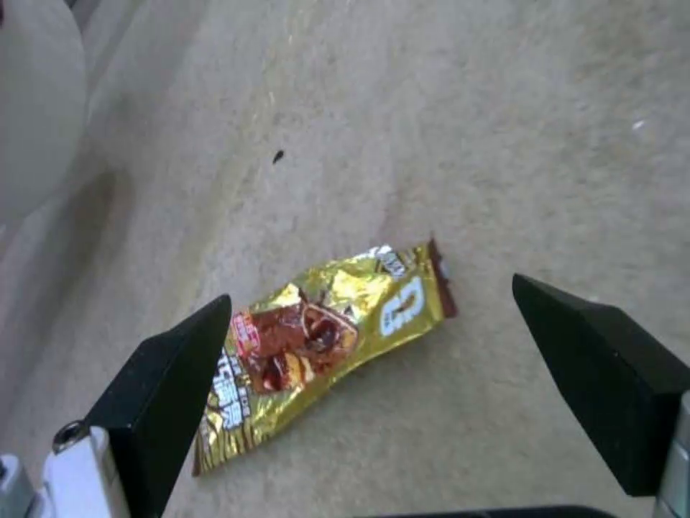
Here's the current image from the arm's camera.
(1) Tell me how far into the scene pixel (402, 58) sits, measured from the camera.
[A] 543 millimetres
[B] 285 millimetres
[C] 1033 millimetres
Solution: B
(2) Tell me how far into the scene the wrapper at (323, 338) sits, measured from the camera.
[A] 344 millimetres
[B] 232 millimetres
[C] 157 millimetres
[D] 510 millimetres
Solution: B
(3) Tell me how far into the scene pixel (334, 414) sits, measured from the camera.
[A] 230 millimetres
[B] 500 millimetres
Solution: A
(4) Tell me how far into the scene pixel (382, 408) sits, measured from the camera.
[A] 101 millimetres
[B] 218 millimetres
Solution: B
